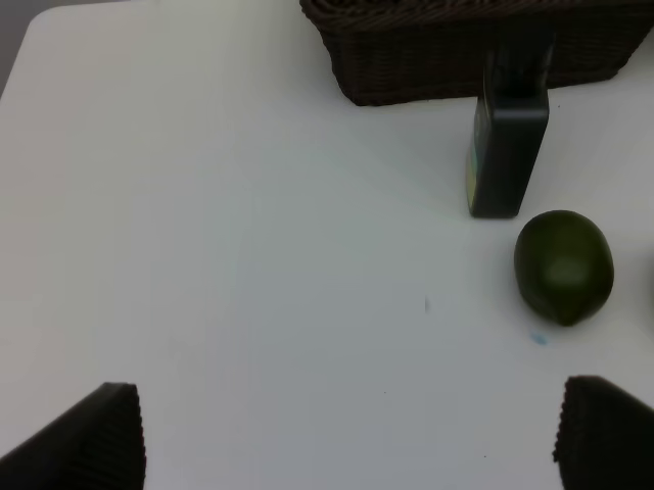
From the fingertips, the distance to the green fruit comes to 28.1 cm.
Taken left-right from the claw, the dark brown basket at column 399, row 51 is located 4.8 cm right.
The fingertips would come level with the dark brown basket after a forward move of 37.9 cm.
